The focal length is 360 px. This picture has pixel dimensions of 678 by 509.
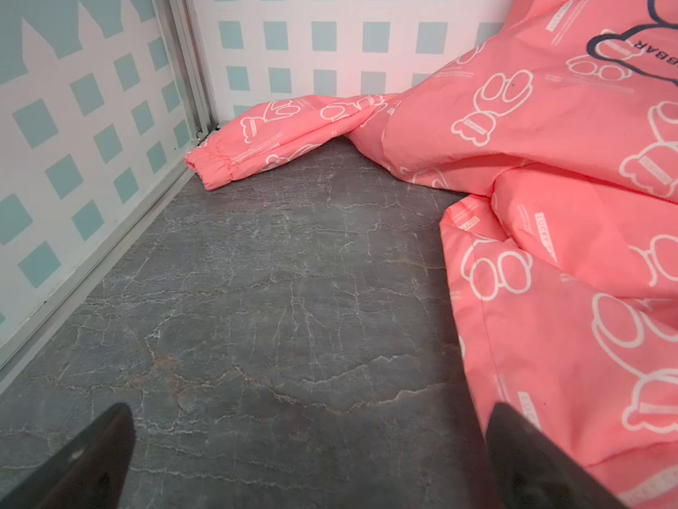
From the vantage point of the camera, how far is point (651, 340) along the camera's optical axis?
0.191 metres

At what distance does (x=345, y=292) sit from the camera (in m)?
0.258

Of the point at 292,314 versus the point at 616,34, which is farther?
the point at 616,34

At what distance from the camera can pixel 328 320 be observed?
0.791 feet

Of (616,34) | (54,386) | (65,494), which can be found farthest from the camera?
(616,34)

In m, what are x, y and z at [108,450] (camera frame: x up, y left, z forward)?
(-0.044, 0.056, 0.084)

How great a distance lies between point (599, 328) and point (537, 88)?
16.2 cm

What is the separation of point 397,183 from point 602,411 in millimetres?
222

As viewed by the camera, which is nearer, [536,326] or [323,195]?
[536,326]

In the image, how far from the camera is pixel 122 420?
9.0 centimetres

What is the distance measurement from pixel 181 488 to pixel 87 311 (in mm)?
140

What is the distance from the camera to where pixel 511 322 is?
0.689 feet

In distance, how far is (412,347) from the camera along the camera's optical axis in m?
0.231

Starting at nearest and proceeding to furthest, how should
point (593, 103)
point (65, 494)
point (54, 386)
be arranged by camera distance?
point (65, 494), point (54, 386), point (593, 103)

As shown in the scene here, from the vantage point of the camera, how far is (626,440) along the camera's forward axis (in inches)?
6.98

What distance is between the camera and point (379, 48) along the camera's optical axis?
0.395 meters

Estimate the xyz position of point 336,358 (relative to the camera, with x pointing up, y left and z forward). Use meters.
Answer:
(-0.059, 0.003, 0.224)

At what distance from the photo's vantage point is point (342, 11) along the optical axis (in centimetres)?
37.8

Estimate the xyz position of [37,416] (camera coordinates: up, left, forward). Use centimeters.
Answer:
(-8.6, 17.2, 19.3)

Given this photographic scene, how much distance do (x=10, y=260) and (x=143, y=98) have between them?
0.211 metres

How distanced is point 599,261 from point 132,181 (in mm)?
435

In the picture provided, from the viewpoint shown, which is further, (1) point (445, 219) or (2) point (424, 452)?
(1) point (445, 219)

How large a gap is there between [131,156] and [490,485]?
41.5 cm
